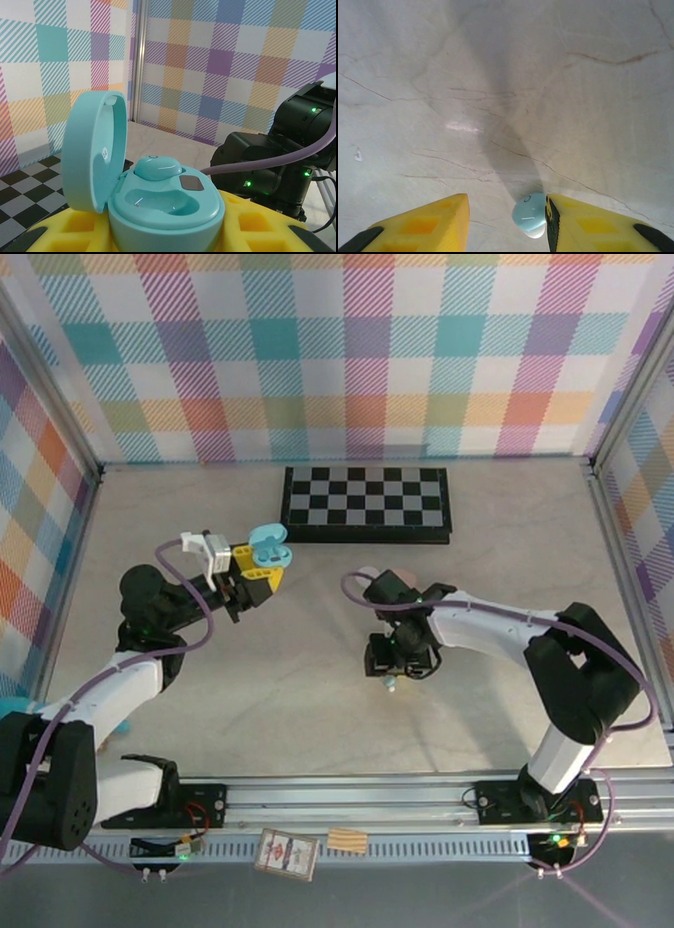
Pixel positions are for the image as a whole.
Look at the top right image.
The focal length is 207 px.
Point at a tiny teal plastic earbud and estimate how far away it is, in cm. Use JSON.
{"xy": [530, 215], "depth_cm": 10.0}
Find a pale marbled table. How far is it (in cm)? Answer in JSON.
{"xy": [496, 79], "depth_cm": 8.9}
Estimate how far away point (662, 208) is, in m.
0.093
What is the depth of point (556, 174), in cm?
10.0
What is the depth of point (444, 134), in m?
0.108
